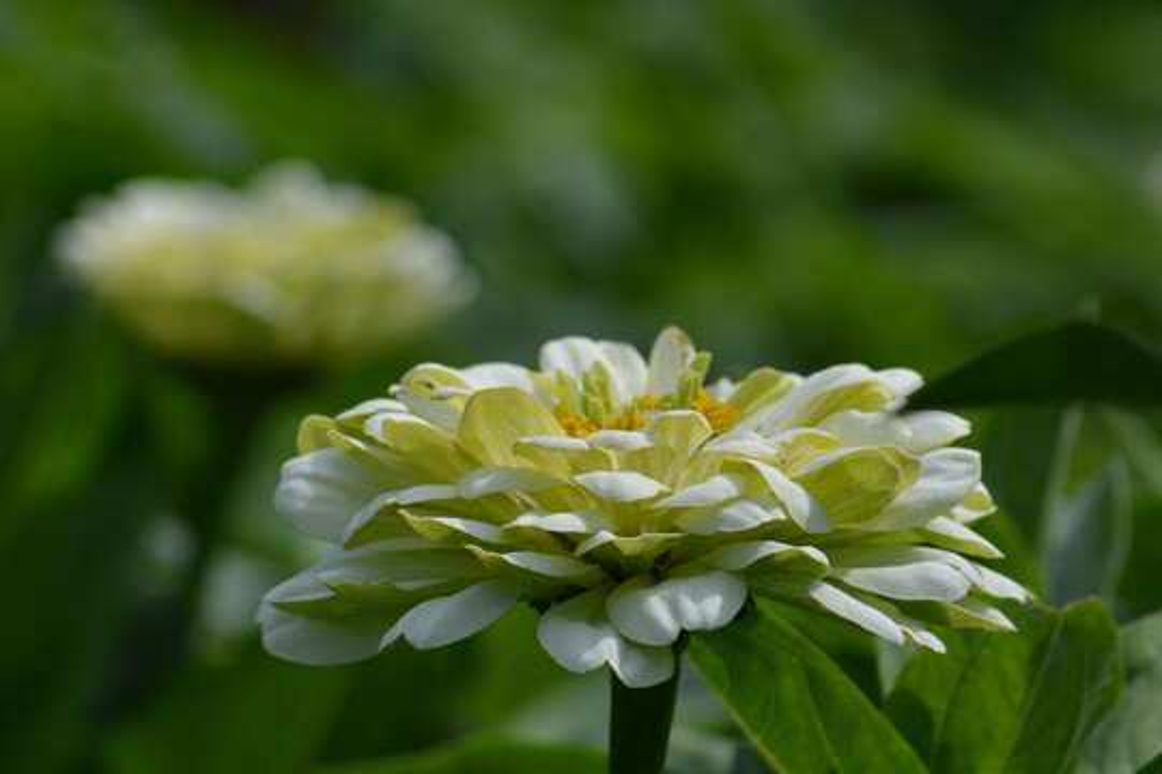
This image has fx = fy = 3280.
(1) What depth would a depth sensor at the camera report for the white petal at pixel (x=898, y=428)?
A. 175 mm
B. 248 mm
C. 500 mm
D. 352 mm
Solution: D
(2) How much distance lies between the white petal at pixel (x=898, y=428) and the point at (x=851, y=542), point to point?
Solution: 14 mm
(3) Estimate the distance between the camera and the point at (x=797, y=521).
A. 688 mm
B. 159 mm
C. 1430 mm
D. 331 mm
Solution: D
